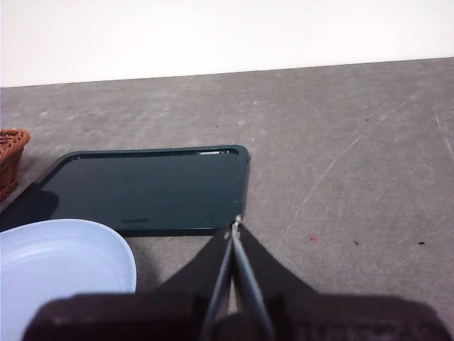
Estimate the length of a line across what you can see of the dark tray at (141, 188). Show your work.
Real size ≈ 26.7 cm
Edges: (17, 196), (246, 189)
Size in the image = √((246 − 17)² + (196 − 189)²) = 229 px
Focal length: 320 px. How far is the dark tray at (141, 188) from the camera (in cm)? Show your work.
Depth = focal length × real size ÷ size in the image = 320 × 26.7 ÷ 229 = 37.3 cm
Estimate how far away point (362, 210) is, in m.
0.31
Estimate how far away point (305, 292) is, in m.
0.08
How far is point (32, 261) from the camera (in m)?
0.29
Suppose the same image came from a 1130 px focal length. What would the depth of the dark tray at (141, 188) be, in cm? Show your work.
Depth = focal length × real size ÷ size in the image = 1130 × 26.7 ÷ 229 = 131.8 cm
